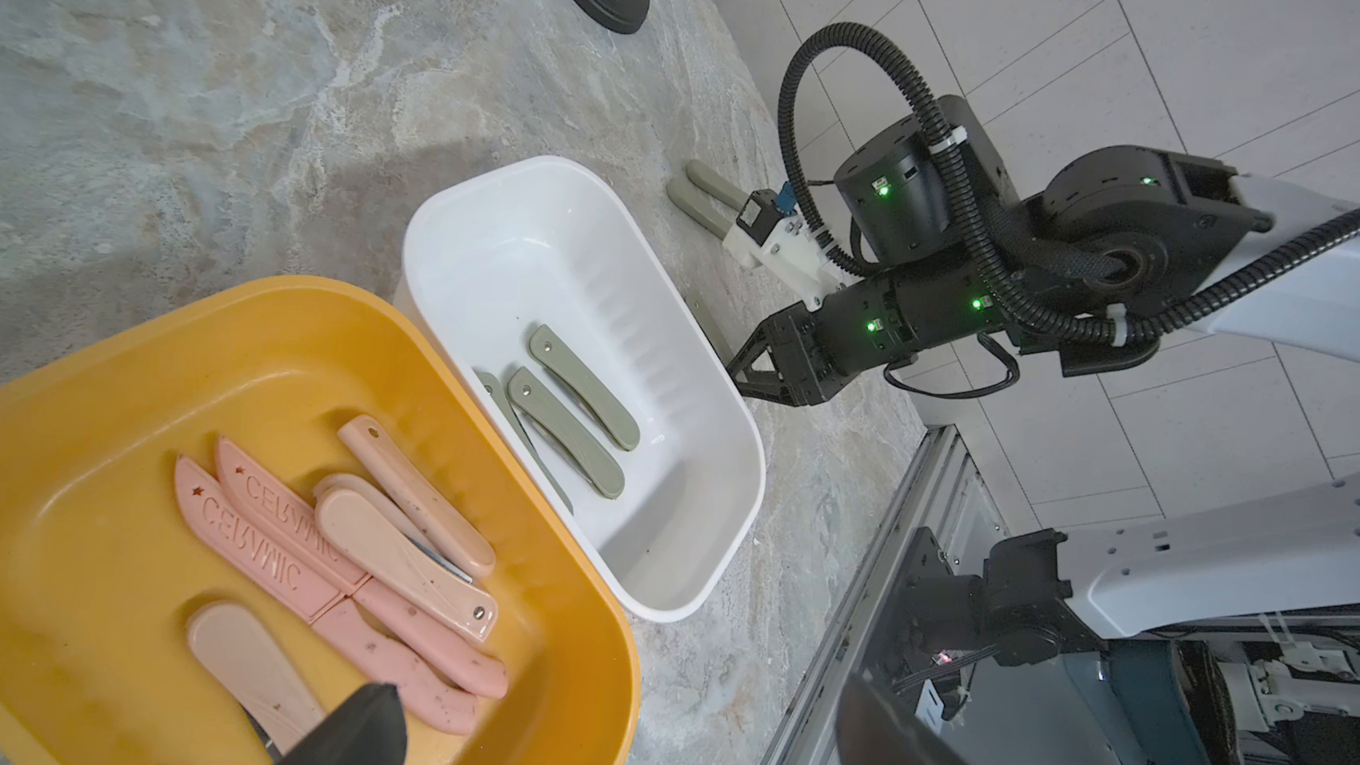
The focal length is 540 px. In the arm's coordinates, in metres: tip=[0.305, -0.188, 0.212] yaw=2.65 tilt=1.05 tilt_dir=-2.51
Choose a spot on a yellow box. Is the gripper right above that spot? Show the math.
Yellow box: pixel (46, 570)
Spot straight below the gripper: (368, 670)
Error right in the image ≈ -0.111 m
Error up in the image ≈ 0.031 m
Image right, in the arm's axes = (cos(yaw), sin(yaw)) = (cos(2.65), sin(2.65)) = (-0.882, 0.472)
Image up, in the arm's axes = (-sin(yaw), cos(yaw)) = (-0.472, -0.882)
Move = error right × image right + error up × image up = -0.111 × (-0.882, 0.472) + 0.031 × (-0.472, -0.882) = (0.083, -0.080) m
Goal = tip + move = (0.305, -0.188) + (0.083, -0.080) = (0.388, -0.268) m
Length of the move = √(0.083² + (-0.080)²) = 0.115 m
Lined up (within 0.02 m)? 0.115 ≥ 0.02, so no
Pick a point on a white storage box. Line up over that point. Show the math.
White storage box: pixel (526, 246)
Spot straight below the gripper: (368, 670)
Error right in the image ≈ 0.055 m
Error up in the image ≈ 0.236 m
Image right, in the arm's axes = (cos(yaw), sin(yaw)) = (cos(2.65), sin(2.65)) = (-0.882, 0.472)
Image up, in the arm's axes = (-sin(yaw), cos(yaw)) = (-0.472, -0.882)
Move = error right × image right + error up × image up = 0.055 × (-0.882, 0.472) + 0.236 × (-0.472, -0.882) = (-0.160, -0.182) m
Goal = tip + move = (0.305, -0.188) + (-0.160, -0.182) = (0.145, -0.370) m
Length of the move = √((-0.160)² + (-0.182)²) = 0.242 m
Already lined up (within 0.02 m)? 0.242 ≥ 0.02, so no
